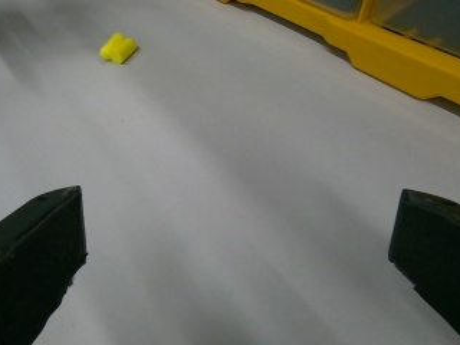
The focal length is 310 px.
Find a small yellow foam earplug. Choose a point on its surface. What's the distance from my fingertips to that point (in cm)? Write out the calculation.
Where the fingertips would meet: at (229, 190), depth ~ 11.2 cm
Small yellow foam earplug: at (120, 46), depth ~ 24.6 cm
Forward = object depth - fingertip depth = 24.6 - 11.2 = 13.4 cm
Right of the fingertips ~ -7.6 cm
Down from the fingertips ~ -10.6 cm
Total distance = sqrt(forward**2 + right**2 + down**2) = sqrt(13.4**2 + (-7.6)**2 + (-10.6)**2) = 18.7 cm
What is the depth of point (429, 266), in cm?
7.7
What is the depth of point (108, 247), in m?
0.153
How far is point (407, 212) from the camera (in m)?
0.082
